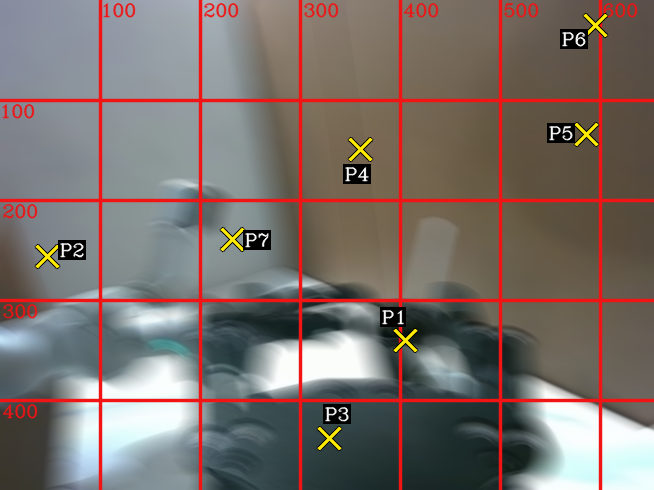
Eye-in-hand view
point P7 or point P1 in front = point P1
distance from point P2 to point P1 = 79 cm
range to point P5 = 36 cm
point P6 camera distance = 34 cm
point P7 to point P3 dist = 94 cm
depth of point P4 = 67 cm
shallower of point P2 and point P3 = point P3
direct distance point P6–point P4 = 37 cm
